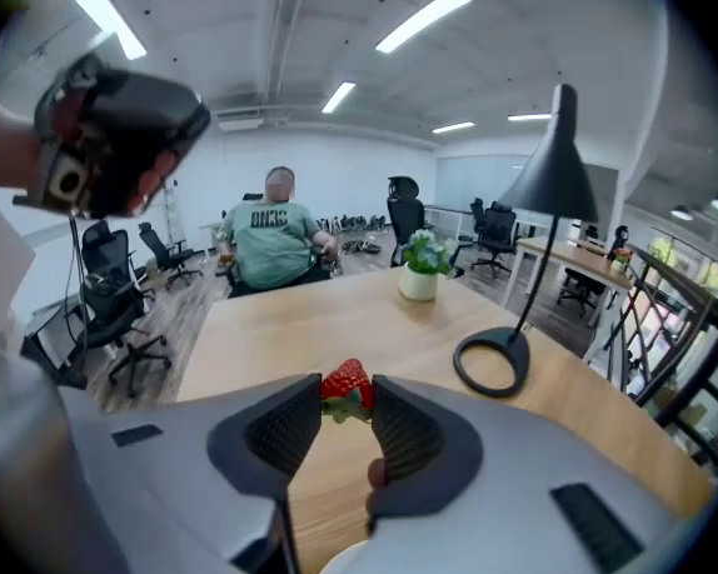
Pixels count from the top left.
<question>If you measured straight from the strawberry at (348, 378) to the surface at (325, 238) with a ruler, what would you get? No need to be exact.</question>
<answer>1097 millimeters.</answer>
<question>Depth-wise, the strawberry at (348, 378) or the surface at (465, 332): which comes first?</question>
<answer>The strawberry at (348, 378).</answer>
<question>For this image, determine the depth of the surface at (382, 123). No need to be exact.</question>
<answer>4058 millimeters.</answer>
